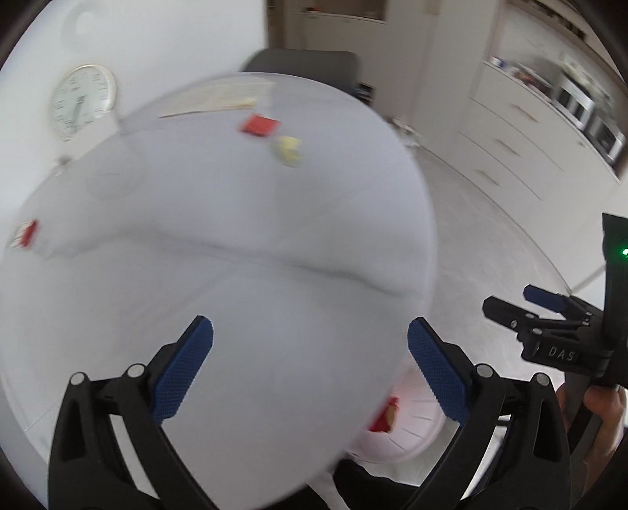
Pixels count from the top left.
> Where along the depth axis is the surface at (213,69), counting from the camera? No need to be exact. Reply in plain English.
Its depth is about 0.68 metres.
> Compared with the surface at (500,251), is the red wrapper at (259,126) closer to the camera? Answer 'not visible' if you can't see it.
yes
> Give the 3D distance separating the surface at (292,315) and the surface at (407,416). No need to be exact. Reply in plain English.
I'd say 0.49 metres.
